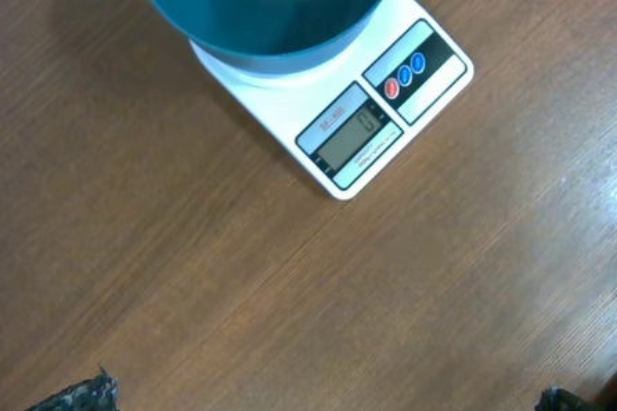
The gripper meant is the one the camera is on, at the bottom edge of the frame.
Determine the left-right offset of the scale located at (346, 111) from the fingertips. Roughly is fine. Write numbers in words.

one centimetre to the right

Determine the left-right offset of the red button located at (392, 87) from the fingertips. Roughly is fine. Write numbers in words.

five centimetres to the right

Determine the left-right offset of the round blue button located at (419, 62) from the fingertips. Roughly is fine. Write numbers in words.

seven centimetres to the right

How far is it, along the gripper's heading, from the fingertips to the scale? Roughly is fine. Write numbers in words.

twenty-nine centimetres

